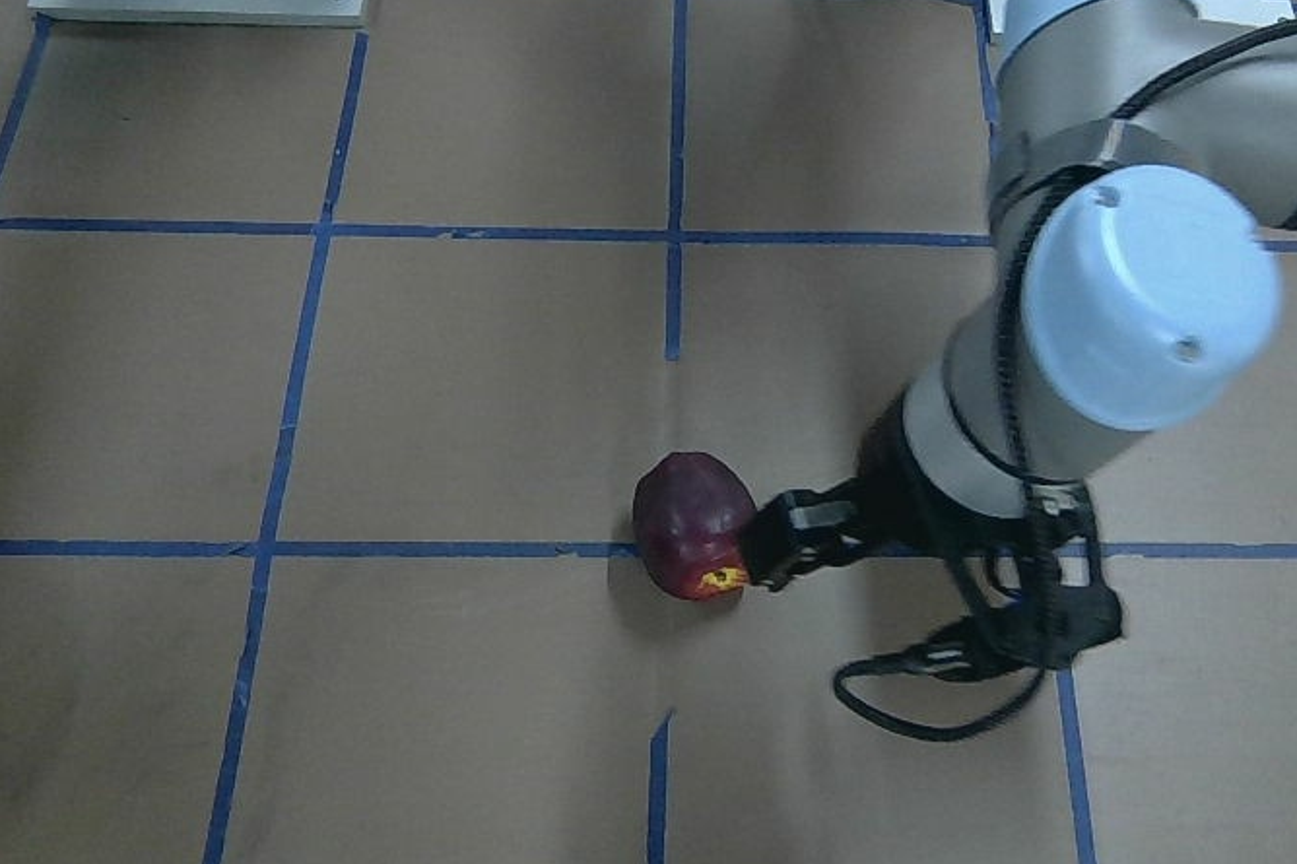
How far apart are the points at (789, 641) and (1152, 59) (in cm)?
46.2
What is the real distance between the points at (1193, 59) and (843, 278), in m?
0.491
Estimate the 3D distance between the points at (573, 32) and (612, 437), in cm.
35.1
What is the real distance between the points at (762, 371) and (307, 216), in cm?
34.6
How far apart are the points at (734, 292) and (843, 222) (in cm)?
10.0
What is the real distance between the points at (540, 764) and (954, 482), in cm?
38.0
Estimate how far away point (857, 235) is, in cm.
98.2
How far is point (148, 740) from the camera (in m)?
0.780
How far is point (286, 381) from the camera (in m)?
0.900
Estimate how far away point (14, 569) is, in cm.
82.8
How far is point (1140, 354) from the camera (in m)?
0.418
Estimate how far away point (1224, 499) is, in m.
0.888
